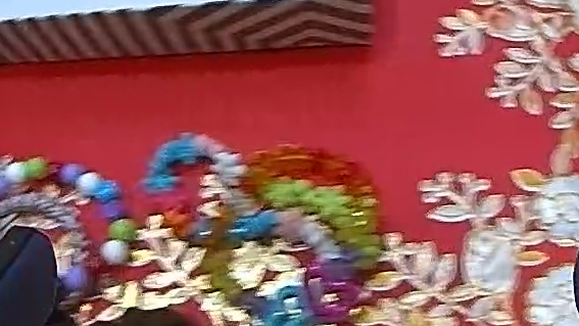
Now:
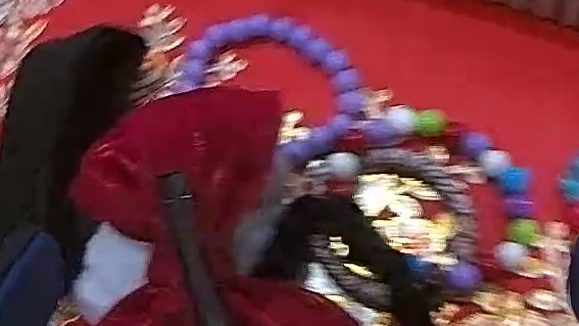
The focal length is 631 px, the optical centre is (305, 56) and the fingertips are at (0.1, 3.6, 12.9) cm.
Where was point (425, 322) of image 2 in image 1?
[65, 322]
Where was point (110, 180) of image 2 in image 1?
out of view
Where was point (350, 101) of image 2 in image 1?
out of view
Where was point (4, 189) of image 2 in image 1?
out of view
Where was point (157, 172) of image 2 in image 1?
out of view
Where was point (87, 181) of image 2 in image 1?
out of view
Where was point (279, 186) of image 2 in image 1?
out of view
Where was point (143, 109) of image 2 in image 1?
out of view
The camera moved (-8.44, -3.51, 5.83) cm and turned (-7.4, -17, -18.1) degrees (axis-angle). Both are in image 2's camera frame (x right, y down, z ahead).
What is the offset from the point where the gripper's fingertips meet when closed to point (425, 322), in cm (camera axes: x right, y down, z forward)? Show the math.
Match in image 1: (65, 322)
Lens distortion: too large to triangulate
Depth by eye: about 17.6 cm
Right of the camera: about 3.6 cm
Down from the camera: about 8.0 cm
Offset = (right, down, depth) - fingertips = (3.6, 8.0, 17.6) - (0.1, 3.6, 12.9) = (3.5, 4.4, 4.7) cm
If I closed now, would that point be between the fingertips? no
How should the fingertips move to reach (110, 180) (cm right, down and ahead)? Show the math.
Match in image 1: out of view, so can't triangulate
Depth by eye: about 17.3 cm
Right of the camera: about -5.6 cm
Down from the camera: about 3.6 cm
Offset = (right, down, depth) - fingertips = (-5.6, 3.6, 17.3) - (0.1, 3.6, 12.9) = (-5.7, 0.0, 4.4) cm
If I closed now, would that point be between the fingertips? no
